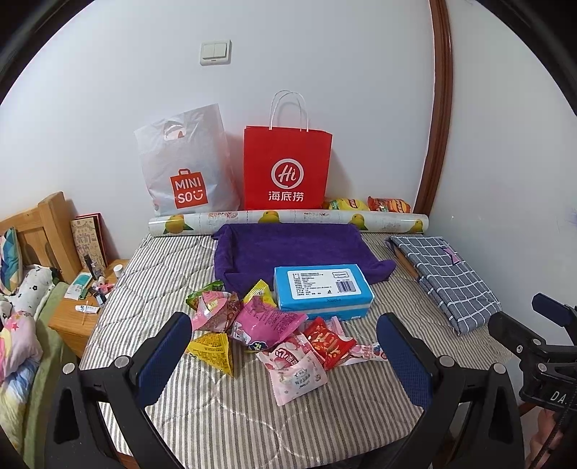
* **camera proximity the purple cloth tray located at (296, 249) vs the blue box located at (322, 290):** The blue box
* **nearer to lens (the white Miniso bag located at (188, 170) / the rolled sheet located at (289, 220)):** The white Miniso bag
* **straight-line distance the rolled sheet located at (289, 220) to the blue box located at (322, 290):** 276 millimeters
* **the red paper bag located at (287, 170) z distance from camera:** 550 millimeters
